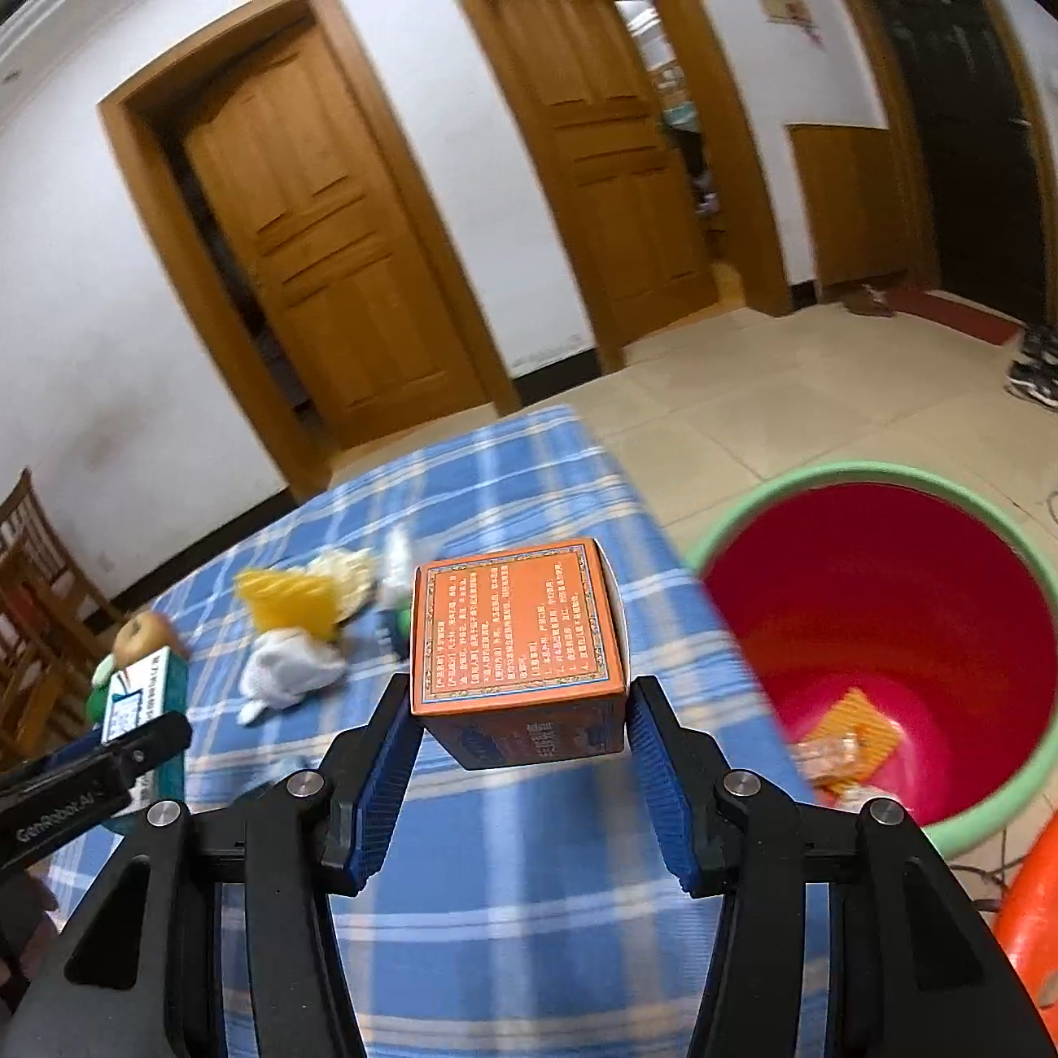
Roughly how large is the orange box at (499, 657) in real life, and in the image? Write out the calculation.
Physical span ≈ 4.8 cm
Edge pixels: (413, 668), (625, 642)
Apparent span = √((625 − 413)² + (668 − 642)²) = 214 px
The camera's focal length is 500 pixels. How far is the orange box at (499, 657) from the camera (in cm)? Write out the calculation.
Distance from the camera = focal length × physical span ÷ apparent span = 500 × 4.8 ÷ 214 = 11.2 cm
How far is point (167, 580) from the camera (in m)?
1.948
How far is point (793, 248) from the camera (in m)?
1.708
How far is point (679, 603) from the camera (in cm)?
24.2
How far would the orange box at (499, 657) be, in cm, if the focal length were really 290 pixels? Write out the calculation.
Distance from the camera = focal length × physical span ÷ apparent span = 290 × 4.8 ÷ 214 = 6.5 cm
